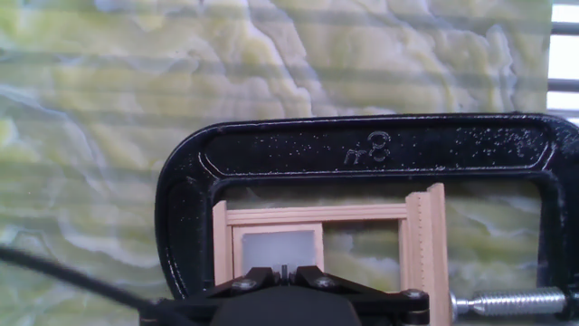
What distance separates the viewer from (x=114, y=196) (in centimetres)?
29.2

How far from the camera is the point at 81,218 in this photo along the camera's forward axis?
0.958 feet

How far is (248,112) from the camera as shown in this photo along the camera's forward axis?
0.289 metres

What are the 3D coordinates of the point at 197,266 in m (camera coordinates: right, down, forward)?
(-0.062, 0.070, 0.269)

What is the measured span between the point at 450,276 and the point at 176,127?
21.6 cm

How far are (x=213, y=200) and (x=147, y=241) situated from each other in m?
0.063

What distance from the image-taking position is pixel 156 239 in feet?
0.894

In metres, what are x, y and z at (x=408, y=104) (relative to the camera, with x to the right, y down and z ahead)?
(0.081, -0.038, 0.285)

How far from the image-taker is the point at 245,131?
0.278m

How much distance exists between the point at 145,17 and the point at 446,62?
21.5cm

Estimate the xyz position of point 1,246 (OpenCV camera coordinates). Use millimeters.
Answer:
(-209, 62, 293)

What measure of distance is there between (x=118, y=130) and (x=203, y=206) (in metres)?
0.085

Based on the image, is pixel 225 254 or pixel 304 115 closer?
pixel 225 254

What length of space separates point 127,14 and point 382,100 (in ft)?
0.630

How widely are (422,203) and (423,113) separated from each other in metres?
0.064

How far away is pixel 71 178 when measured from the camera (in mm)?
293

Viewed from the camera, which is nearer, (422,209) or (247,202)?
(422,209)

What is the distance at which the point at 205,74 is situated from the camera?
0.957 feet

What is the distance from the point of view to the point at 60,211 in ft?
0.960

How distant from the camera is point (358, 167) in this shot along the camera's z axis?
27.3 cm
